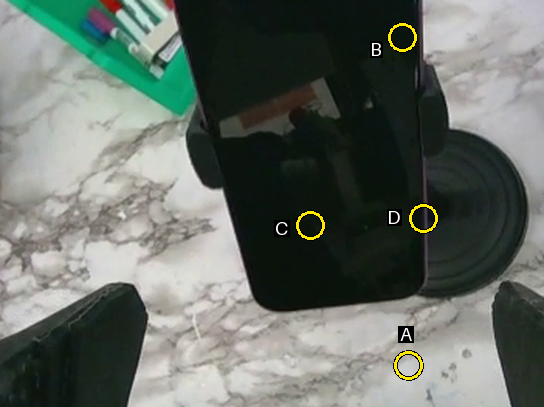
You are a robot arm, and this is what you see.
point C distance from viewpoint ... 22.1 cm
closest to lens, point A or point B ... Point B
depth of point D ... 21.9 cm
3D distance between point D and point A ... 19.2 cm
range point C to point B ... 7.6 cm
